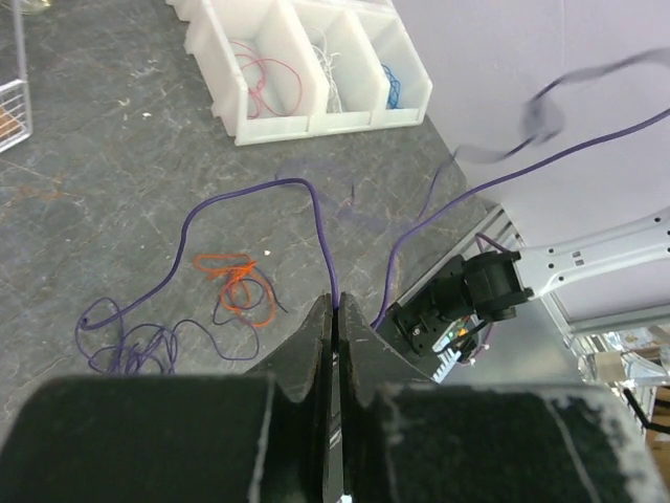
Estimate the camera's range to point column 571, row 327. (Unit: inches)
32.5

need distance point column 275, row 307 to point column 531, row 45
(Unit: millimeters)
586

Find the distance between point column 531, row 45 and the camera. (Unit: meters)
0.661

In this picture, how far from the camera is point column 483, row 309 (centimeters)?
52.1

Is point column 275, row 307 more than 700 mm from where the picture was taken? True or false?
False.

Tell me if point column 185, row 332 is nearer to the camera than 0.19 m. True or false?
False.

